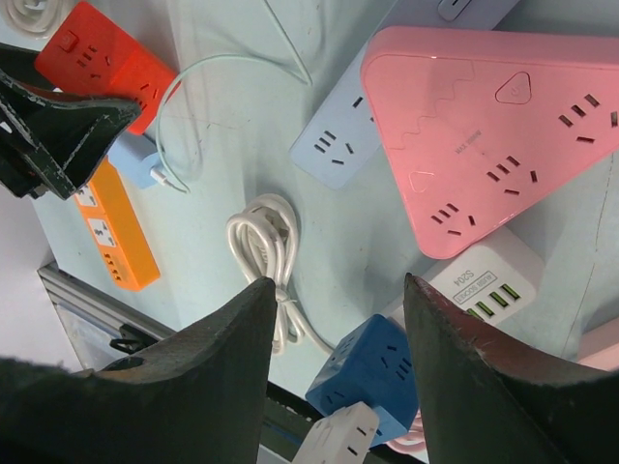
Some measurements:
What's the z-distance of point column 559, row 296 from the camera?
Maybe 25.5 cm.

Which one is more distant from the lens: point column 501, row 441 or point column 396, row 294?
Point column 396, row 294 sits farther back.

between point column 281, row 439 and point column 505, row 167 which is further from camera
Point column 281, row 439 is farther.

How far does the camera sit from point column 372, row 142?
I'd say 24.7 cm.

how far apart point column 372, row 142 and point column 281, row 439
Just about 45.3 cm.

From where this photo was taken, how far away is point column 210, row 23?
Looks like 30.4 cm.

